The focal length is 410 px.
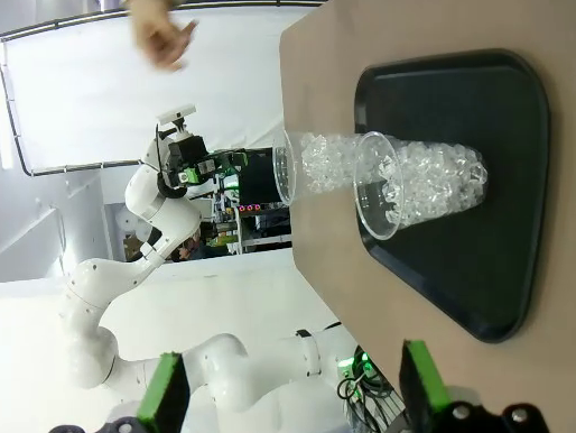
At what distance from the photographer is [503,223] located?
0.345m

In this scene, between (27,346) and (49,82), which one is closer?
(27,346)

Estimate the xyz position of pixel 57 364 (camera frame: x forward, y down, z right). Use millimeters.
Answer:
(1080, 461, -716)

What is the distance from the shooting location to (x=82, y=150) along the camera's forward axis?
205.7cm

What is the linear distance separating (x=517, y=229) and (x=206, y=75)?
79.43 inches

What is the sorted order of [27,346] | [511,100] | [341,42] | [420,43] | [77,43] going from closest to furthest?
1. [511,100]
2. [420,43]
3. [341,42]
4. [27,346]
5. [77,43]

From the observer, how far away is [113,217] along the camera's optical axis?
5.014m

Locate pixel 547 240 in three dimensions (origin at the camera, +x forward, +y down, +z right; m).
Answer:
(0.300, 0.018, 0.222)

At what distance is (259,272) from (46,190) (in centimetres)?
322.0

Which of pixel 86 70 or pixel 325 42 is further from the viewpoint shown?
pixel 86 70

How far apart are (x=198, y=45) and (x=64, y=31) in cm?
72.9

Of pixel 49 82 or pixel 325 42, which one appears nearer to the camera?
pixel 325 42

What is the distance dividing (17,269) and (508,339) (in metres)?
3.534

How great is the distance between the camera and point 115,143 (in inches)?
82.32

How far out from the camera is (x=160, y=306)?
119.8 centimetres

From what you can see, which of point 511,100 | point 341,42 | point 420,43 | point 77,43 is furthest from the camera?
point 77,43

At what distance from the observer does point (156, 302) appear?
1195mm

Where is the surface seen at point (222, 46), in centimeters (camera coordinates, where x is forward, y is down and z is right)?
(204.1, -91.1, -33.6)

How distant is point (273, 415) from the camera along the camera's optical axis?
1.148m

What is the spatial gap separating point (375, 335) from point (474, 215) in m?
0.356

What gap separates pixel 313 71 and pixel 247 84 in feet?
4.749

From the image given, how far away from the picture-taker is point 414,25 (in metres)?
0.458

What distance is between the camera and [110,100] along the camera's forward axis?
1.988 meters
